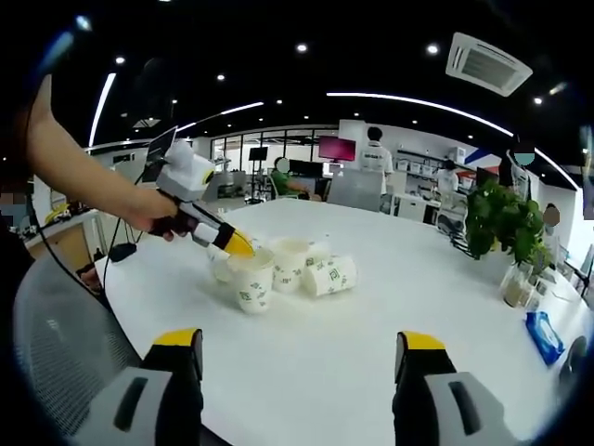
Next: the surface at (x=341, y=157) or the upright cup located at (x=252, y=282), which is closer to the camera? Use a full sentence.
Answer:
Checking the surface at (x=341, y=157) against the upright cup located at (x=252, y=282), the one with less depth is the upright cup located at (x=252, y=282).
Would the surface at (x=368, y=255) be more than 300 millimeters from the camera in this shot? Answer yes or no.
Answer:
yes
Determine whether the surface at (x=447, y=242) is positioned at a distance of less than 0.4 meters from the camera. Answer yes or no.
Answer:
no
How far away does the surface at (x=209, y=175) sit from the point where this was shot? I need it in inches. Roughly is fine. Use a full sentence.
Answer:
Measured from the camera, the surface at (x=209, y=175) is 10 inches away.
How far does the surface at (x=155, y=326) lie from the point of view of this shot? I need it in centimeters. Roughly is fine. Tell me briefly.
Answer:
The surface at (x=155, y=326) is at a depth of 22 centimeters.
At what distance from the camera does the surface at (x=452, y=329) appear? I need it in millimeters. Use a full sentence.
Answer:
In camera coordinates, the surface at (x=452, y=329) has a depth of 237 millimeters.
